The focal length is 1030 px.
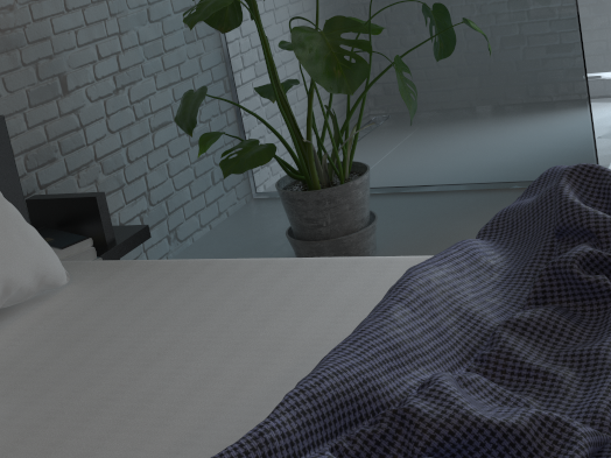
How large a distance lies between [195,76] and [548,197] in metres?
2.34

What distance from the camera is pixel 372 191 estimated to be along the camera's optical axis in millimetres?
3971

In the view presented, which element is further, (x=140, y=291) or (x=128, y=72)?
(x=128, y=72)

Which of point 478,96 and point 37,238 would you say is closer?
point 37,238

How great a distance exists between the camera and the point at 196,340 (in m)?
1.91

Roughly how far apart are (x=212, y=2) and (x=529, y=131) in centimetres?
133

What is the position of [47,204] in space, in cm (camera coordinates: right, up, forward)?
(-73, 8, 302)

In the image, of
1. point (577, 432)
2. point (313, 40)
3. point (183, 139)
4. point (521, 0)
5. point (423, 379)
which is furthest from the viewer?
point (183, 139)

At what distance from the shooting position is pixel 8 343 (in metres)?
2.07

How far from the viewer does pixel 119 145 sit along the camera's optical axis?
11.3ft

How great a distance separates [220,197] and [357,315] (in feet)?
7.18

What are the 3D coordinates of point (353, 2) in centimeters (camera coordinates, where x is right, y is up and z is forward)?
(17, 83, 371)

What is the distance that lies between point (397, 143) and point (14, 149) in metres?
1.44

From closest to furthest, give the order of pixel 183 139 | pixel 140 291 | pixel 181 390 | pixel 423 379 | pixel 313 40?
pixel 423 379 < pixel 181 390 < pixel 140 291 < pixel 313 40 < pixel 183 139

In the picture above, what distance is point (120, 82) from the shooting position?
3.45m

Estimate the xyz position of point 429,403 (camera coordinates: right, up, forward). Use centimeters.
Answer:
(14, -20, 121)

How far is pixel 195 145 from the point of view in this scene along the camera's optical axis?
12.6 ft

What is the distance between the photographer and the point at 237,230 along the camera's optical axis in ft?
12.7

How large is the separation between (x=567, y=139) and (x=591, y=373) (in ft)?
7.68

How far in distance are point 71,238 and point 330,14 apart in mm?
1412

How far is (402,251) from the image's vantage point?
11.0 feet

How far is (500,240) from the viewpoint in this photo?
1.78 metres

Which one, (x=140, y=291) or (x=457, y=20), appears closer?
(x=140, y=291)
